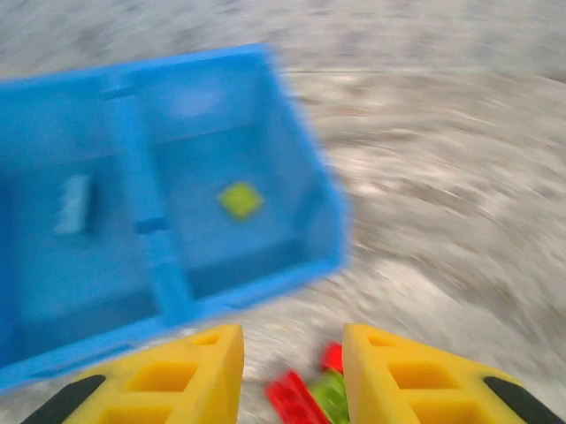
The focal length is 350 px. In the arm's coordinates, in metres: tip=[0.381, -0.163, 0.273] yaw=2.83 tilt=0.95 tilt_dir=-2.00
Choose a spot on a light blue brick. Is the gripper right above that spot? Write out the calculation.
Light blue brick: pixel (72, 203)
Where the gripper would land: (247, 381)
Offset right in the image ≈ -0.180 m
Offset up in the image ≈ 0.152 m
Image right, in the arm's axes = (cos(yaw), sin(yaw)) = (cos(2.83), sin(2.83)) = (-0.952, 0.307)
Image up, in the arm's axes = (-sin(yaw), cos(yaw)) = (-0.307, -0.952)
Move = offset right · image right + offset up · image up = -0.180 · (-0.952, 0.307) + 0.152 · (-0.307, -0.952) = (0.125, -0.200) m
New position = tip + move = (0.381, -0.163) + (0.125, -0.200) = (0.506, -0.363) m
Length of the move = √(0.125² + (-0.200)²) = 0.236 m
Lined up (within 0.02 m)? 0.236 ≥ 0.02, so no
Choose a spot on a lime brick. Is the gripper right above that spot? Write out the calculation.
Lime brick: pixel (240, 200)
Where the gripper would land: (247, 381)
Offset right in the image ≈ -0.020 m
Offset up in the image ≈ 0.177 m
Image right, in the arm's axes = (cos(yaw), sin(yaw)) = (cos(2.83), sin(2.83)) = (-0.952, 0.307)
Image up, in the arm's axes = (-sin(yaw), cos(yaw)) = (-0.307, -0.952)
Move = offset right · image right + offset up · image up = -0.020 · (-0.952, 0.307) + 0.177 · (-0.307, -0.952) = (-0.035, -0.175) m
New position = tip + move = (0.381, -0.163) + (-0.035, -0.175) = (0.346, -0.338) m
Length of the move = √((-0.035)² + (-0.175)²) = 0.178 m
Lined up (within 0.02 m)? 0.178 ≥ 0.02, so no
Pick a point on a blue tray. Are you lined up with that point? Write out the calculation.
Blue tray: pixel (314, 185)
Where the gripper would land: (247, 381)
Offset right in the image ≈ 0.046 m
Offset up in the image ≈ 0.158 m
Image right, in the arm's axes = (cos(yaw), sin(yaw)) = (cos(2.83), sin(2.83)) = (-0.952, 0.307)
Image up, in the arm's axes = (-sin(yaw), cos(yaw)) = (-0.307, -0.952)
Move = offset right · image right + offset up · image up = 0.046 · (-0.952, 0.307) + 0.158 · (-0.307, -0.952) = (-0.092, -0.136) m
New position = tip + move = (0.381, -0.163) + (-0.092, -0.136) = (0.289, -0.299) m
Length of the move = √((-0.092)² + (-0.136)²) = 0.164 m
Lined up (within 0.02 m)? 0.164 ≥ 0.02, so no
